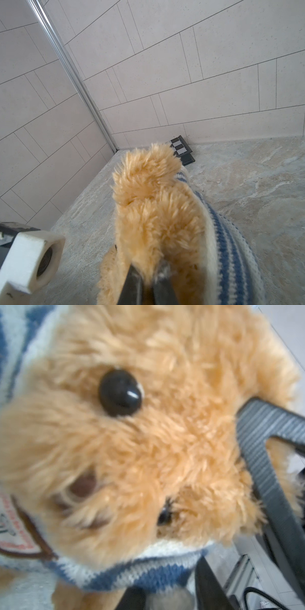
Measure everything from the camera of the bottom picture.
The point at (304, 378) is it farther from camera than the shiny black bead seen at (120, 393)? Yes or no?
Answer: Yes
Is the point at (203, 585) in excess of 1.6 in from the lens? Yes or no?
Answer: Yes
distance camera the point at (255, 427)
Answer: Somewhere near 5.8 cm.
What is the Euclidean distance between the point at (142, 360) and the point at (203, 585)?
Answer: Roughly 8.0 cm.
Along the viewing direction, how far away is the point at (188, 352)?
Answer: 5.6 cm.
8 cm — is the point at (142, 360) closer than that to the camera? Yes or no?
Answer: Yes
